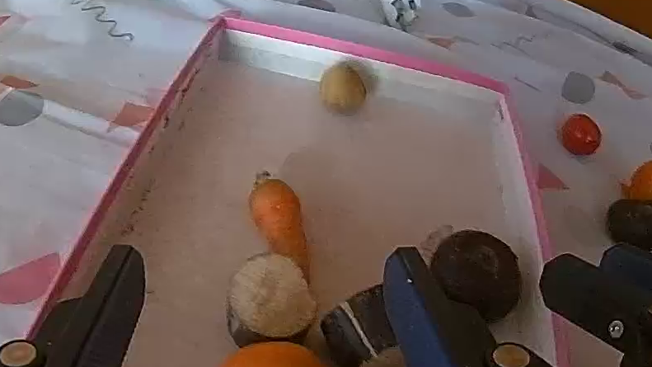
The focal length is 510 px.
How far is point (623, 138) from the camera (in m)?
0.326
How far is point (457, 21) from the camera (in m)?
0.418
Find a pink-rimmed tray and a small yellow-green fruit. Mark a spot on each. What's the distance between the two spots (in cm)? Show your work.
Pink-rimmed tray: pixel (431, 151), depth ≈ 27.7 cm
Small yellow-green fruit: pixel (343, 85), depth ≈ 29.0 cm
Gap across the image ≈ 6.2 cm
Depth gap = 29.0 - 27.7 = 1.3 cm
Straight-line distance = √(gap across the image² + depth gap²) = √(6.2² + 1.3²) = 6.3 cm
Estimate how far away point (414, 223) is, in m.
0.236
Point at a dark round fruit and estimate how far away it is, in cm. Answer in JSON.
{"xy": [475, 274], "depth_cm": 18.7}
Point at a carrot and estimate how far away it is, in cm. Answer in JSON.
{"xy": [279, 217], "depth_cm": 21.0}
